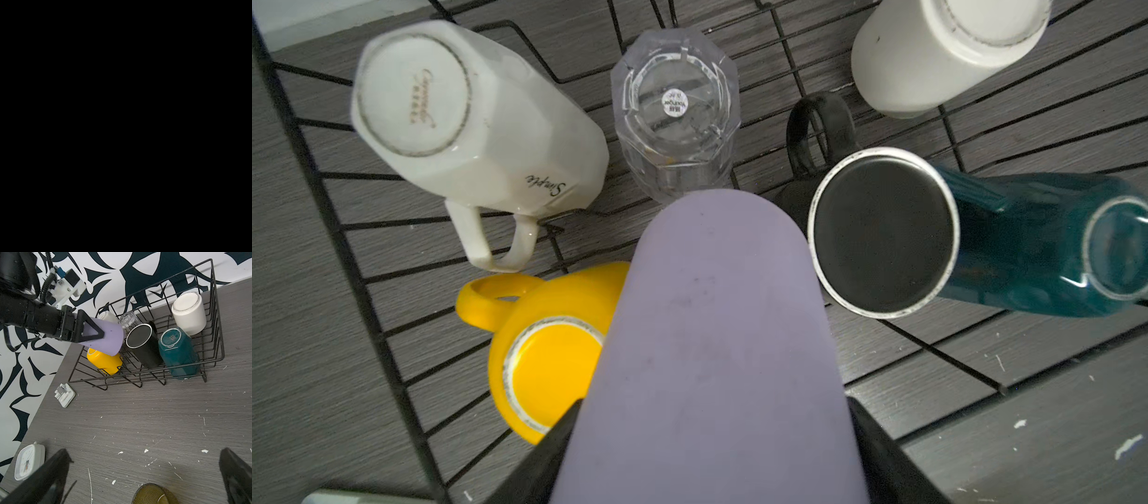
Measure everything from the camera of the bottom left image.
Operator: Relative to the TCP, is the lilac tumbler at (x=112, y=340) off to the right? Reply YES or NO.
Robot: NO
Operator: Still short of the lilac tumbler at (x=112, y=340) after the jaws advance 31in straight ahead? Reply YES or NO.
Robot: NO
